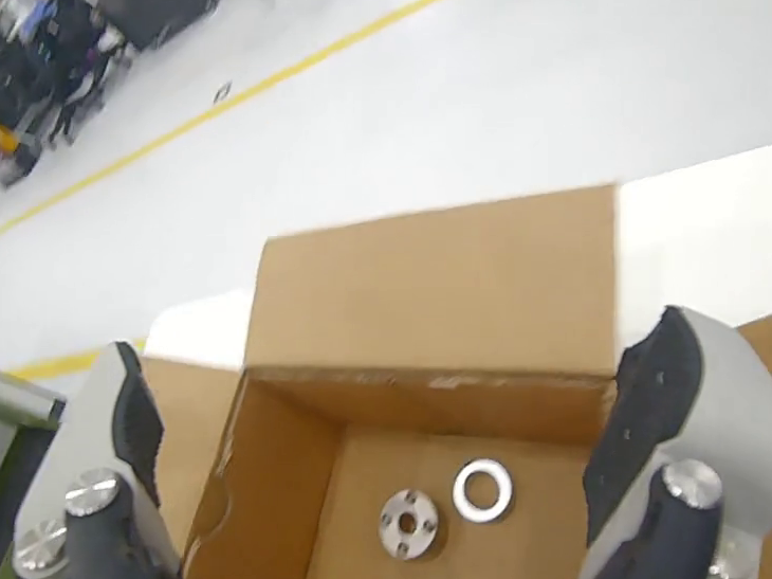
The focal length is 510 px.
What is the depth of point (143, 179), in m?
2.79
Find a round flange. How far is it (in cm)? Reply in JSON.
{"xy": [409, 522], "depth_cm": 45.9}
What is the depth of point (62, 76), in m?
3.88
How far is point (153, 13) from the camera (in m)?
3.59
